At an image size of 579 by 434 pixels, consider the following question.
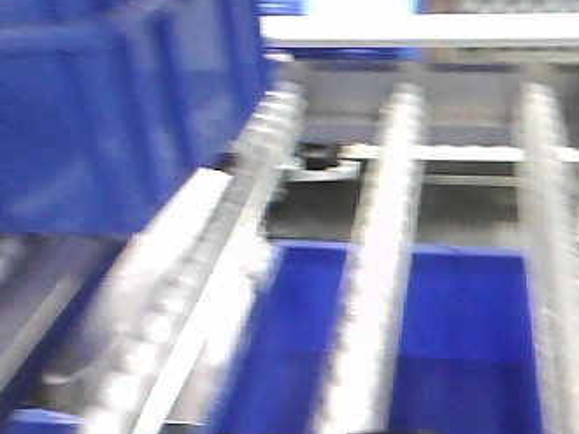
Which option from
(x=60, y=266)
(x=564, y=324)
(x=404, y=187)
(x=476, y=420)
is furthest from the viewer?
(x=476, y=420)

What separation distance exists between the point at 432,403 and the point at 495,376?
8.8 centimetres

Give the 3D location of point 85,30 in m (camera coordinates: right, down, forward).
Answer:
(-0.137, -0.125, 0.606)

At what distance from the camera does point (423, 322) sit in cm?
106.4

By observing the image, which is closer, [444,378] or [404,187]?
[404,187]

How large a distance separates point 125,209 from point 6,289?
4.78 inches

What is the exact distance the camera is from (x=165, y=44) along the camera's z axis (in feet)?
2.302

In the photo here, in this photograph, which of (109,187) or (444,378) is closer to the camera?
(109,187)

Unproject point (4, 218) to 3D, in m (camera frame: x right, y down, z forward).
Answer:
(-0.227, 0.002, 0.713)

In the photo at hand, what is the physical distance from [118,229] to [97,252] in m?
0.024

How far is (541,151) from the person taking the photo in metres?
0.818

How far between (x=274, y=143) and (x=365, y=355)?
397 millimetres

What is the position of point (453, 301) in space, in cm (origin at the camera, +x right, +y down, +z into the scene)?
(20.1, 10.3, 105.0)

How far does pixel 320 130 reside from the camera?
1.043 m

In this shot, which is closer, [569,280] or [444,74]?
[569,280]

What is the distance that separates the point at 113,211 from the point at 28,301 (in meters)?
0.101

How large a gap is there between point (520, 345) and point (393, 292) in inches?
18.05

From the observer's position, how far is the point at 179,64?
0.721 metres

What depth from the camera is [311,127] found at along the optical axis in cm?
104.3

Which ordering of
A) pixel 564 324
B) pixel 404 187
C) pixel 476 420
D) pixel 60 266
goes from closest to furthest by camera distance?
1. pixel 564 324
2. pixel 60 266
3. pixel 404 187
4. pixel 476 420

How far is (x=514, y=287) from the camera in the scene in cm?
103.6

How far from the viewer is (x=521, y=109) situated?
94.6 cm

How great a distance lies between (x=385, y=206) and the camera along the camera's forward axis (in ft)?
2.537
